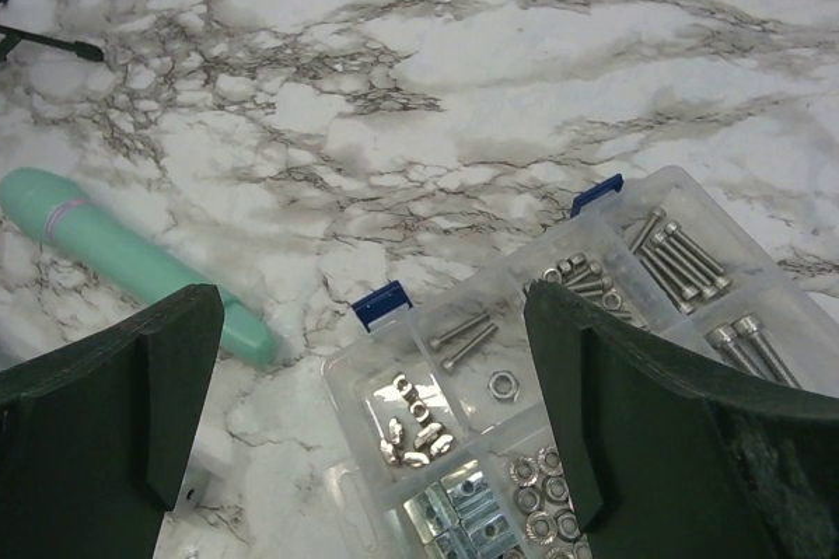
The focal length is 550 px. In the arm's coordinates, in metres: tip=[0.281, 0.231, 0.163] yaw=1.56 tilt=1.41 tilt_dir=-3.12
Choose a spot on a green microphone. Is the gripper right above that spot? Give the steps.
Green microphone: at (49, 208)
Where the gripper would land: (452, 411)
Offset right in the image ≈ -0.244 m
Offset up in the image ≈ 0.131 m
Image right, in the arm's axes = (cos(yaw), sin(yaw)) = (cos(1.56), sin(1.56)) = (0.011, 1.000)
Image up, in the arm's axes = (-sin(yaw), cos(yaw)) = (-1.000, 0.011)
Move = offset right * image right + offset up * image up = -0.244 * (0.011, 1.000) + 0.131 * (-1.000, 0.011) = (-0.134, -0.243) m
Goal = tip + move = (0.281, 0.231) + (-0.134, -0.243) = (0.147, -0.012) m
Length of the move = sqrt((-0.134)^2 + (-0.243)^2) = 0.277 m
Lined up (within 0.02 m)? 0.277 >= 0.02, so no
